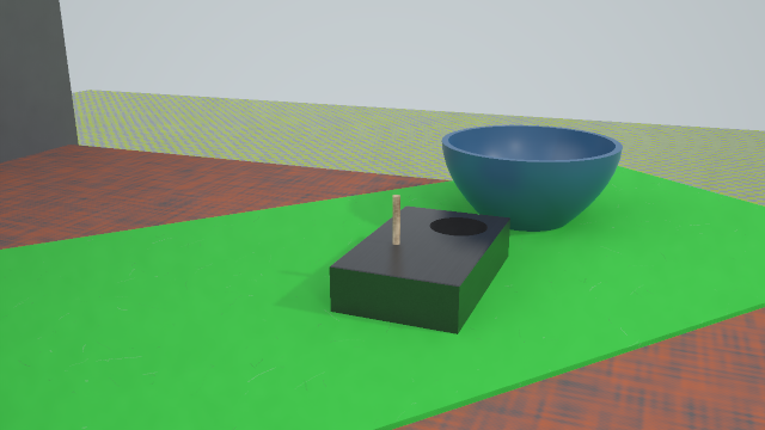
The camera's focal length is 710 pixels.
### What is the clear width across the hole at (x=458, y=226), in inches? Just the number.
1.5

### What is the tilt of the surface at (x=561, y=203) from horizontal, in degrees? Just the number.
58

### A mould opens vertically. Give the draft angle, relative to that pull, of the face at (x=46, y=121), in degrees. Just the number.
0

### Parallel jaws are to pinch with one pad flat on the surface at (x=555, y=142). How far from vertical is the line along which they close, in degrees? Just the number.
76

